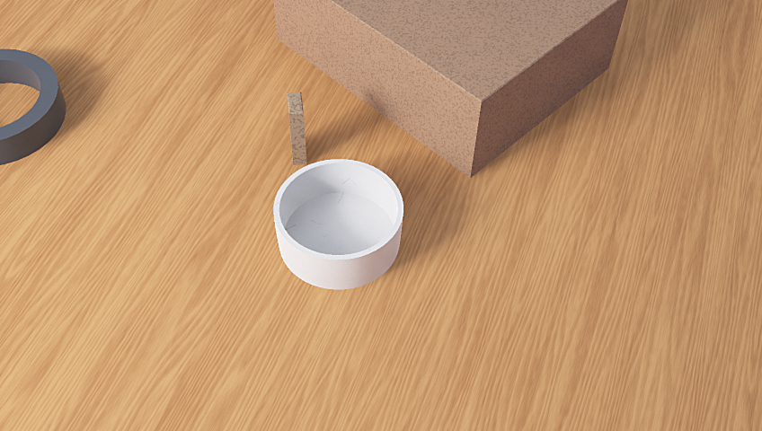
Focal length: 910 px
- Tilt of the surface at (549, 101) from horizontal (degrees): 90
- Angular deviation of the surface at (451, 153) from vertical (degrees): 0
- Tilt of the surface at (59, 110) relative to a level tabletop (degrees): 90
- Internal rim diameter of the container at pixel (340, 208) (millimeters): 78
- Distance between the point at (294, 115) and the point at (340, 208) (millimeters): 72
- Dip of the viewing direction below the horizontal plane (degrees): 51
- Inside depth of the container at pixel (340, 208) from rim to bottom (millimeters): 30
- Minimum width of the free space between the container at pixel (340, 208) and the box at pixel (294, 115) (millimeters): 31
